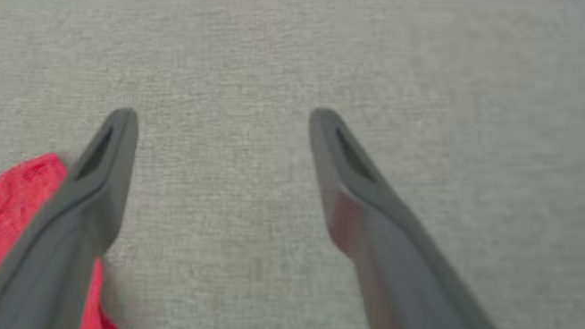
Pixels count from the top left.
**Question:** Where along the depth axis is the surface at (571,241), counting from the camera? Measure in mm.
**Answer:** 192 millimeters.

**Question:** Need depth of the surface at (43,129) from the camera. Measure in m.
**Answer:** 0.222 meters.

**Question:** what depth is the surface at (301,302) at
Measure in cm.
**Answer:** 18.1 centimeters.

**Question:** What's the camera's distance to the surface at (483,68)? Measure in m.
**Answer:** 0.233 meters.

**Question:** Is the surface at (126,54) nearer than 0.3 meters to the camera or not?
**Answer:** Yes.

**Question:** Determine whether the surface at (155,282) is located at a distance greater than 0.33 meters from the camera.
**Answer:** No.

